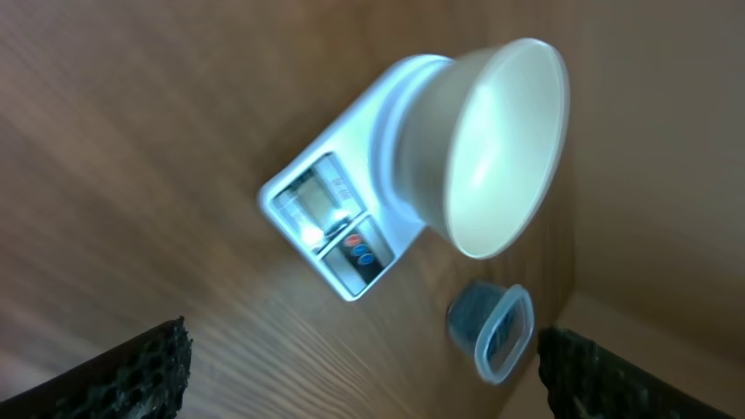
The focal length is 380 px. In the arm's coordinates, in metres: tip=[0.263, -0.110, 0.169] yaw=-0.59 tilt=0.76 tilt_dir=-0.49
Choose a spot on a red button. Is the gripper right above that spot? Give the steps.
Red button: pixel (353, 240)
Spot straight below the gripper: (154, 179)
Error right in the image ≈ 0.134 m
Error up in the image ≈ -0.078 m
Image right, in the arm's axes = (cos(yaw), sin(yaw)) = (cos(-0.59), sin(-0.59)) = (0.831, -0.556)
Image up, in the arm's axes = (-sin(yaw), cos(yaw)) = (0.556, 0.831)
Move = error right × image right + error up × image up = 0.134 × (0.831, -0.556) + (-0.078) × (0.556, 0.831) = (0.068, -0.139) m
Goal = tip + move = (0.263, -0.110) + (0.068, -0.139) = (0.331, -0.249) m
Distance to move = √(0.068² + (-0.139)²) = 0.155 m
Lined up (within 0.02 m)? 0.155 ≥ 0.02, so no
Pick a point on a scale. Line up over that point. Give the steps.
Scale: pixel (332, 203)
Spot straight below the gripper: (154, 179)
Error right in the image ≈ 0.112 m
Error up in the image ≈ -0.038 m
Image right, in the arm's axes = (cos(yaw), sin(yaw)) = (cos(-0.59), sin(-0.59)) = (0.831, -0.556)
Image up, in the arm's axes = (-sin(yaw), cos(yaw)) = (0.556, 0.831)
Move = error right × image right + error up × image up = 0.112 × (0.831, -0.556) + (-0.038) × (0.556, 0.831) = (0.072, -0.094) m
Goal = tip + move = (0.263, -0.110) + (0.072, -0.094) = (0.335, -0.204) m
Distance to move = √(0.072² + (-0.094)²) = 0.118 m
Lined up before the move (within 0.02 m)? 0.118 ≥ 0.02, so no
